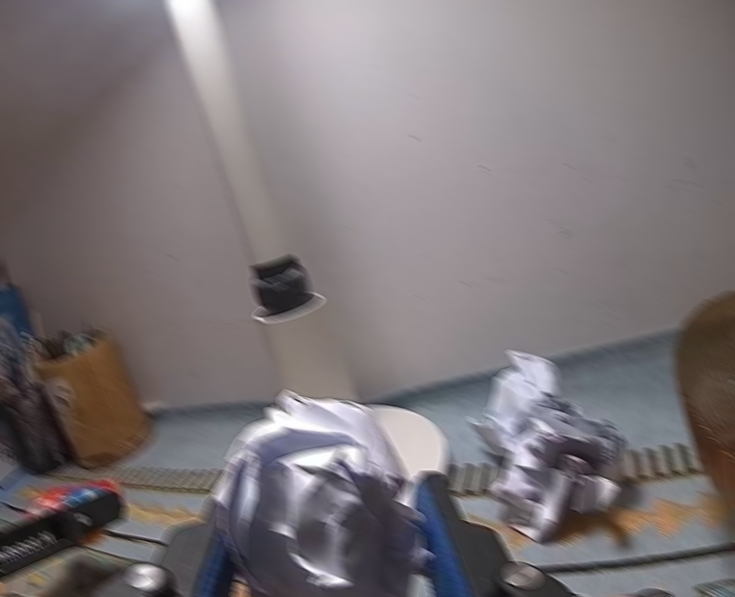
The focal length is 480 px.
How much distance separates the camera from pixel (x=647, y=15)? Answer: Roughly 25 cm.
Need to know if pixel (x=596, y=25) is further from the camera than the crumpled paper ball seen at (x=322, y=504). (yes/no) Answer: yes
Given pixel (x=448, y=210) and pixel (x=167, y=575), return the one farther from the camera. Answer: Pixel (x=448, y=210) is further.
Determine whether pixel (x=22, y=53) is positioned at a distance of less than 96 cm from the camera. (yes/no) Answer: yes
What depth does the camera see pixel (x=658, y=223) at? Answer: Estimated at 29 cm.
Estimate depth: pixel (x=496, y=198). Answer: Roughly 32 cm.
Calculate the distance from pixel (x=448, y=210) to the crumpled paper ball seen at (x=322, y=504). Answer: 27 cm or so.
